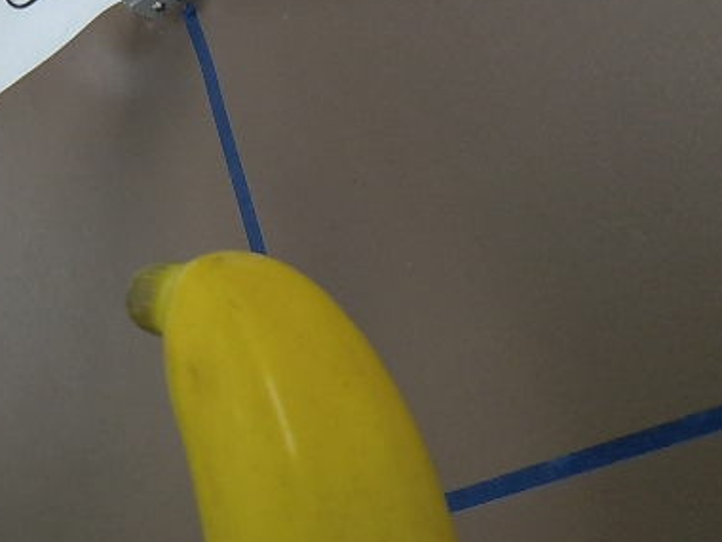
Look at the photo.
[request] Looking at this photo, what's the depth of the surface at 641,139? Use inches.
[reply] 17.4 in
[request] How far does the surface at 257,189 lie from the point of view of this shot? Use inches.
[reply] 21.4 in
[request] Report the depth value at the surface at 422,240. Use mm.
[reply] 487 mm
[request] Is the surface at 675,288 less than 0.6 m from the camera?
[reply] Yes
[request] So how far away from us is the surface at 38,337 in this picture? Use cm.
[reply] 61.3 cm
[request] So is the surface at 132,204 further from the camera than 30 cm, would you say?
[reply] Yes
